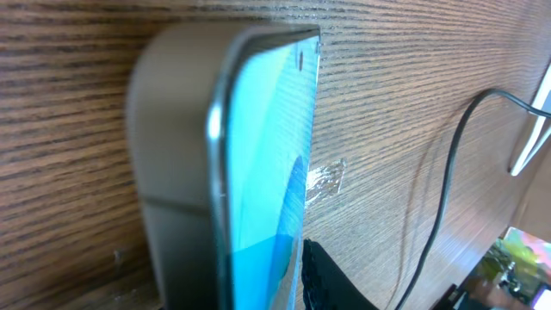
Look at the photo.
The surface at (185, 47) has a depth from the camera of 58 millimetres.
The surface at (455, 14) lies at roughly 135 millimetres from the camera.
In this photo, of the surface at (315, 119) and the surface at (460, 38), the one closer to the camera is the surface at (315, 119).
